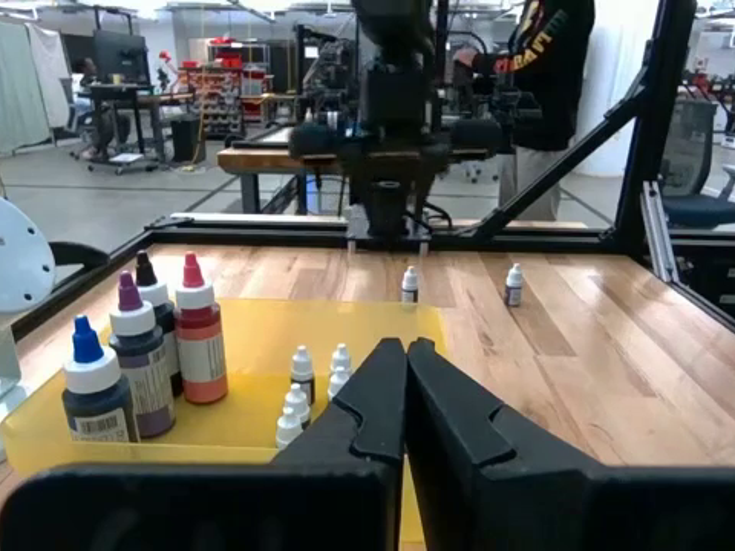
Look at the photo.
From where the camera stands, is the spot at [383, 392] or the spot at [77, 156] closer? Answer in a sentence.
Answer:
Between the spot at [383, 392] and the spot at [77, 156], the one more in the foreground is the spot at [383, 392].
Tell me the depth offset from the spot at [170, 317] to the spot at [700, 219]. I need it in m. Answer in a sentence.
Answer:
The range offset of the spot at [700, 219] beyond the spot at [170, 317] is 2.15 metres.
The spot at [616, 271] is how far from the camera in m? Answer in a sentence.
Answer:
The estimated depth of the spot at [616, 271] from the camera is 0.69 metres.
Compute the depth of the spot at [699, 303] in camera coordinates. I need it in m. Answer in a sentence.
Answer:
From the lens, the spot at [699, 303] is about 0.59 metres away.
